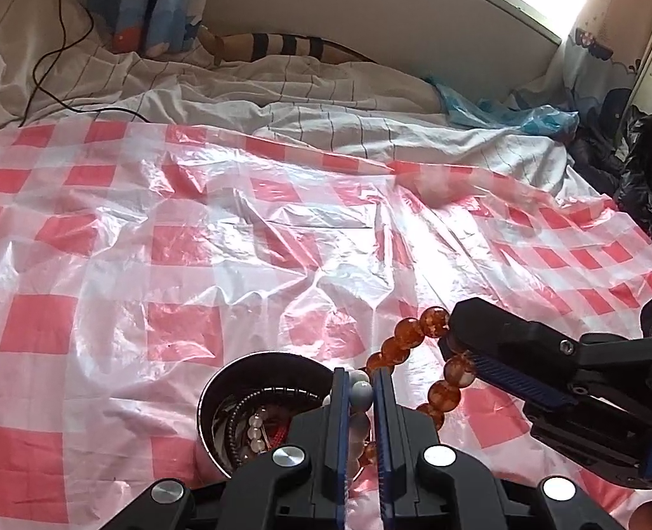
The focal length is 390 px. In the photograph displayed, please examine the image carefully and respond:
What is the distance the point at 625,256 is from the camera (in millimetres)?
611

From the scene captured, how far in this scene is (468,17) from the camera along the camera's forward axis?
949mm

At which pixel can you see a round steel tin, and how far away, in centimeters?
[256, 376], 23.3 centimeters

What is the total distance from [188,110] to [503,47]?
3.341 ft

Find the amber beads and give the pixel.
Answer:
[409, 341]

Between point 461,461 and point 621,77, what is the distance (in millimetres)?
1482

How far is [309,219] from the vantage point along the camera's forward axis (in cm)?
43.7

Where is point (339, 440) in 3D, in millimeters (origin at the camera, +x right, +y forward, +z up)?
(3, 85, -41)

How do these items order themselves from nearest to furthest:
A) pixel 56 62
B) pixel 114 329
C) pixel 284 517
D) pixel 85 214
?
pixel 284 517
pixel 114 329
pixel 85 214
pixel 56 62

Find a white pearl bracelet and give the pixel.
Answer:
[359,395]

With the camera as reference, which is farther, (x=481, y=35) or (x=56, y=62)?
(x=481, y=35)

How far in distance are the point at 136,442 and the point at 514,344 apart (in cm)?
20.7

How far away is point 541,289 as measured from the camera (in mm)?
441

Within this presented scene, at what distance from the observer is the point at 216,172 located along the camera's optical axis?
0.456 m

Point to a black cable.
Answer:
(60,26)

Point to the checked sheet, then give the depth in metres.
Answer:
(103,281), 0.278 metres

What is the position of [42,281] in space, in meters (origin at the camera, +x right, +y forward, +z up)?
(-0.222, 0.246, -0.010)

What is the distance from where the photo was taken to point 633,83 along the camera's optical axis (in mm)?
936

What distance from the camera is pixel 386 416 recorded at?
0.092 meters

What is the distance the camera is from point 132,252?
318mm

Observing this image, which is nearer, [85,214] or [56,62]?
[85,214]
